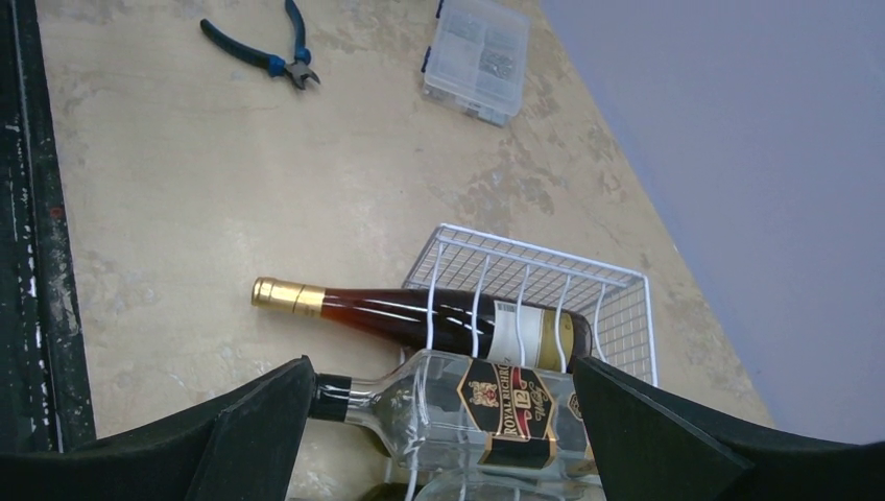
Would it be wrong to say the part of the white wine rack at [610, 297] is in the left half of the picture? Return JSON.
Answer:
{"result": "yes"}
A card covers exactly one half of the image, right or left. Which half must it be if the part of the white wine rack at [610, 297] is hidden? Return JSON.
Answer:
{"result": "right"}
